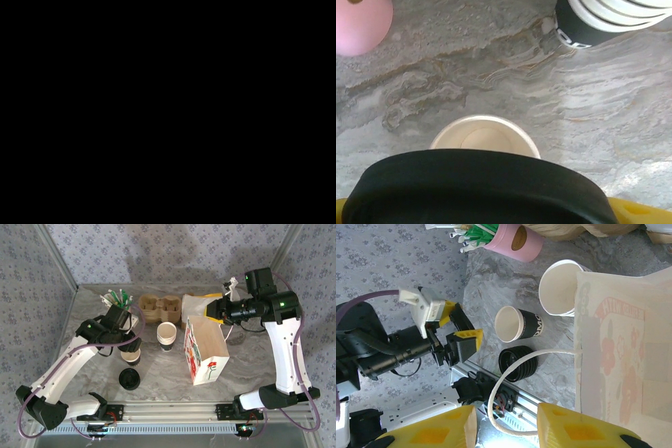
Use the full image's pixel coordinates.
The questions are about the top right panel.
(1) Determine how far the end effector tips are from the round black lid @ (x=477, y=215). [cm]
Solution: 3.6 cm.
